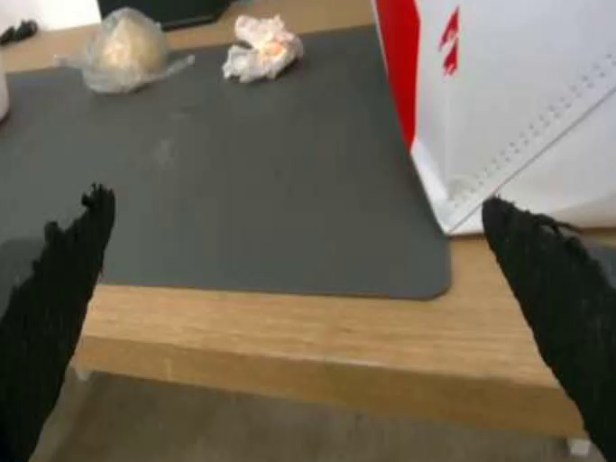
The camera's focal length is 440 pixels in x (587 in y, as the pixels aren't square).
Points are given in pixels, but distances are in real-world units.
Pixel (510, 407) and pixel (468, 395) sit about two centimetres from each other.
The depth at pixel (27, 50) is seventy-nine centimetres.
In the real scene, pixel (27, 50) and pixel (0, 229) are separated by sixty-four centimetres, point to point.
